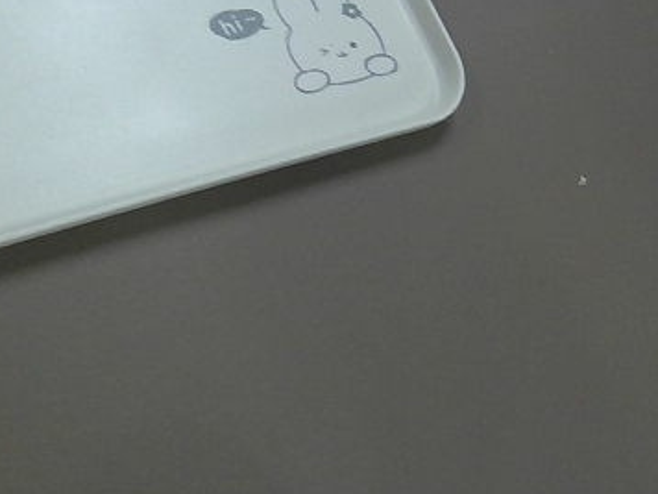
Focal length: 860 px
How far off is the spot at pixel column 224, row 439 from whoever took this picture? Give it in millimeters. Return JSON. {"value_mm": 334}
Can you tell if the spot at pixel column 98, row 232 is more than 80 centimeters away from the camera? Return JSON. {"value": false}
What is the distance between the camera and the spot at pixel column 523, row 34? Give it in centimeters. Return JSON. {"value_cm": 48.1}
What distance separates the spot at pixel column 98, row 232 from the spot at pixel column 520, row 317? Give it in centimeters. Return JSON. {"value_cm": 19.7}
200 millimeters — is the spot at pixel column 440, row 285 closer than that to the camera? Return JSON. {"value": false}
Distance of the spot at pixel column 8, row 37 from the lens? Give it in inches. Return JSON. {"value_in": 14.3}
